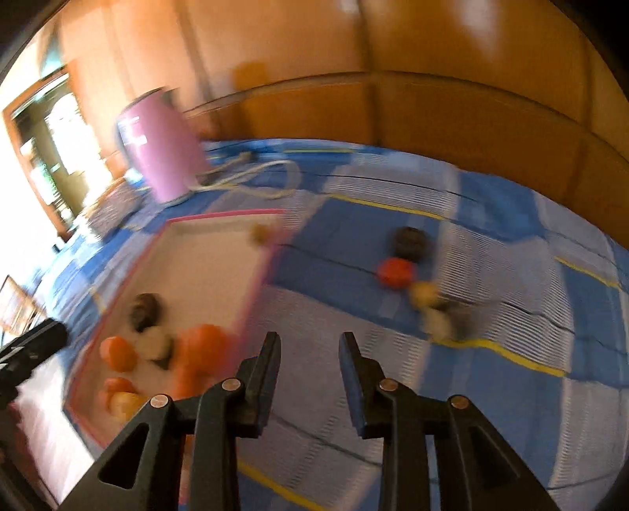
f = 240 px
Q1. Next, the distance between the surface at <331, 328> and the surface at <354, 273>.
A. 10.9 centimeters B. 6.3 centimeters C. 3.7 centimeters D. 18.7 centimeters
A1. B

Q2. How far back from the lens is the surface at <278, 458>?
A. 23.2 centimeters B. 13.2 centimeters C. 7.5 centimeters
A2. B

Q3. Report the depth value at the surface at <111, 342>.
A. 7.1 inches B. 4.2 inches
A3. A

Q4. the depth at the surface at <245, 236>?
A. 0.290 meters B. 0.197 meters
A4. A

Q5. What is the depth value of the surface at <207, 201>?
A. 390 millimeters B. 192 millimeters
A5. A

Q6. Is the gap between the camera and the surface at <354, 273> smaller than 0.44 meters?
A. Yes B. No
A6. A

